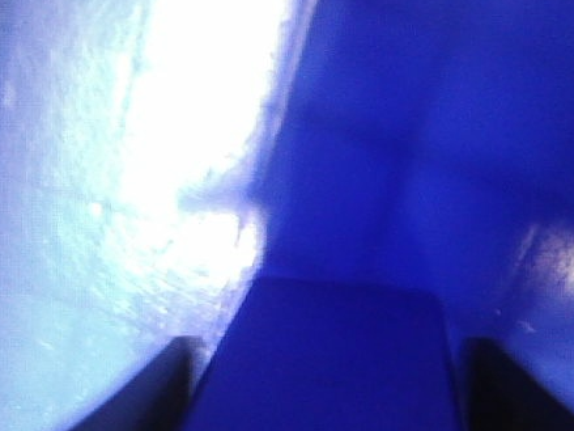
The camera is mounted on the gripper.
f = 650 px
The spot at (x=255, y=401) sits 0.090 metres from the camera.
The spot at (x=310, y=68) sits 0.130 metres from the camera.
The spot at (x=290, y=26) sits 0.123 metres from the camera.
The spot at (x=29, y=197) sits 0.136 metres from the camera.
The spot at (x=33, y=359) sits 0.146 metres from the camera.
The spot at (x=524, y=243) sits 0.138 metres from the camera.
